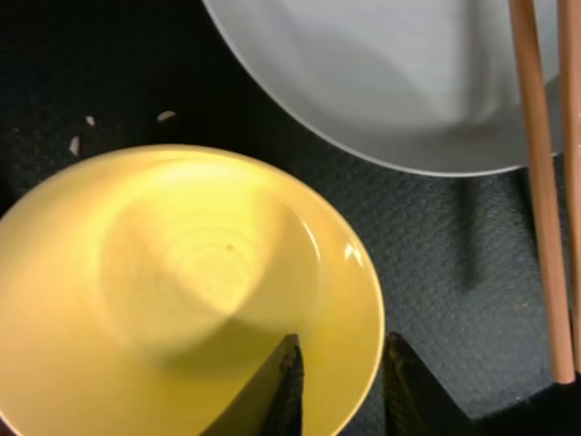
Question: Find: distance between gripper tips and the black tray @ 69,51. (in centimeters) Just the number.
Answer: 13.7

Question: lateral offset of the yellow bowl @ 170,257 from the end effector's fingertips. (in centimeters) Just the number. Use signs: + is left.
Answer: 6.8

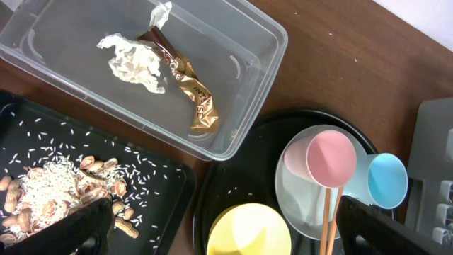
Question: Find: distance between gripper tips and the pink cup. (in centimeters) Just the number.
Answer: 26.1

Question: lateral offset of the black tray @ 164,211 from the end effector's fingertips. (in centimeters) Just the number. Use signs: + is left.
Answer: 8.8

